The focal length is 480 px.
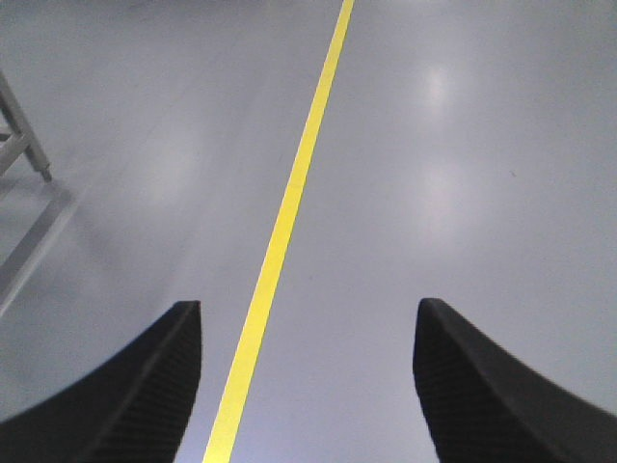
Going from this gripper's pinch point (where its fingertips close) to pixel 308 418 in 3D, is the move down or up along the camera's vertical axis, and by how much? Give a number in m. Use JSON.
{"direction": "down", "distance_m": 0.423}

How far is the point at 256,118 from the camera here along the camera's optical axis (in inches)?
72.84

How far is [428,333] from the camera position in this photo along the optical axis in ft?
0.36

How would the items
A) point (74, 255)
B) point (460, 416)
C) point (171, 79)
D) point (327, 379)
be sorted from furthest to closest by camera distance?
point (171, 79), point (74, 255), point (327, 379), point (460, 416)

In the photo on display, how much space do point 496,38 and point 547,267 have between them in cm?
138.8

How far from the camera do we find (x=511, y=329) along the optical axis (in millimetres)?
1220

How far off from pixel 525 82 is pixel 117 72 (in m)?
1.75

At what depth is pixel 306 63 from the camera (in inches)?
83.96

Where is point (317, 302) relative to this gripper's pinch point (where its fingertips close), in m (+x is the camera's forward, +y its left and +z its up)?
(1.152, -0.026, -0.204)

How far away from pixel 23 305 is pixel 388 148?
4.057ft

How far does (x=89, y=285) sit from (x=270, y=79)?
114.8 cm

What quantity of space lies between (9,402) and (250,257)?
0.66m

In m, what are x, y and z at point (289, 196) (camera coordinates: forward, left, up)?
(1.553, 0.060, 0.061)

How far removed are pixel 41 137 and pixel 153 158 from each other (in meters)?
0.45

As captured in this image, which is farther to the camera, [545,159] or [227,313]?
[545,159]

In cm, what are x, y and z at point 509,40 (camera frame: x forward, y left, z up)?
(228.2, -95.5, 82.6)

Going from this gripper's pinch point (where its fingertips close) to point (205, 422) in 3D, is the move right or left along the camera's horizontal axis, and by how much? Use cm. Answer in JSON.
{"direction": "left", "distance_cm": 22.6}

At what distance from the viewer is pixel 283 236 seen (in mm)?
1431

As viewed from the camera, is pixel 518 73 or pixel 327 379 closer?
pixel 327 379

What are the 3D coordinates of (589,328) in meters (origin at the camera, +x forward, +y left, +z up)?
(1.224, -0.716, -0.289)

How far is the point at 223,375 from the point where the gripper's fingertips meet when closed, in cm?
109.2

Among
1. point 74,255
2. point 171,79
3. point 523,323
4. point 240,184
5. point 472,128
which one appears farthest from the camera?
point 171,79

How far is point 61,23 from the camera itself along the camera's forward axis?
240.1 centimetres

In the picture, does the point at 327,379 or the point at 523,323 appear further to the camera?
the point at 523,323

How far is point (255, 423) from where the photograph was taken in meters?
1.06

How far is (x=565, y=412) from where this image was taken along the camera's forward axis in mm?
72

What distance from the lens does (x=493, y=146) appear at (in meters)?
1.73
